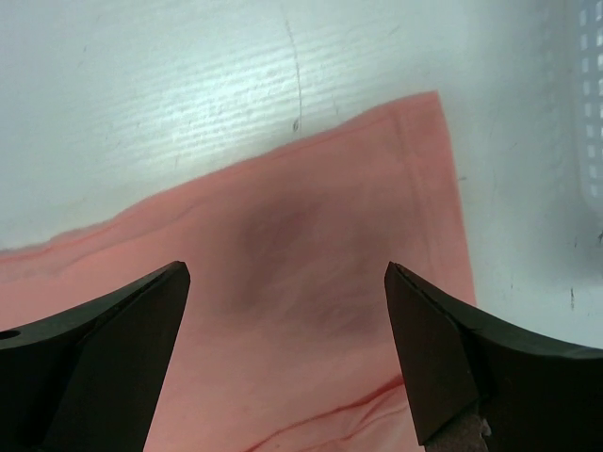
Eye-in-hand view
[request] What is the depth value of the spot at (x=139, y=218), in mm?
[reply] Roughly 205 mm
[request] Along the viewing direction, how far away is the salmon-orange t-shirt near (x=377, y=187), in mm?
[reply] Roughly 206 mm
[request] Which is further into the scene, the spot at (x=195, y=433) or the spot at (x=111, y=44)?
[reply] The spot at (x=195, y=433)
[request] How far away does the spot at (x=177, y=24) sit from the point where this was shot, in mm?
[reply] Roughly 181 mm
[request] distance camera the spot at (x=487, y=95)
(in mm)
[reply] Roughly 196 mm
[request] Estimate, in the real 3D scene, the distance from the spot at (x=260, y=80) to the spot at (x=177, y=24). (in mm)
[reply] Roughly 48 mm
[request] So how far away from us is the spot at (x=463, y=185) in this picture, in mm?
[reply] Roughly 208 mm
